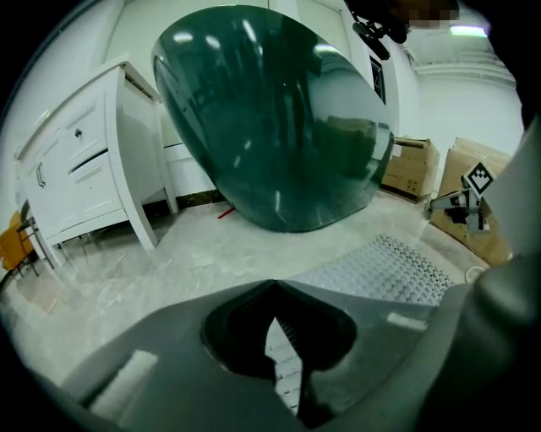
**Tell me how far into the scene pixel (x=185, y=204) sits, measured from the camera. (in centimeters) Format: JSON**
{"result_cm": 81.9}

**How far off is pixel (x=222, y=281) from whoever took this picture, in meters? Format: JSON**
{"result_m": 0.311}

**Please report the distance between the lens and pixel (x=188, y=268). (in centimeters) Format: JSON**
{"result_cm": 34.3}

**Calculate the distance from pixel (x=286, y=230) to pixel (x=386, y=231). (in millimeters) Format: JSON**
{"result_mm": 463}

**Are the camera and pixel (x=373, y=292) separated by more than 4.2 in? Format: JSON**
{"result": true}

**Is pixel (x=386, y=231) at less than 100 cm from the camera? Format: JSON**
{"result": true}

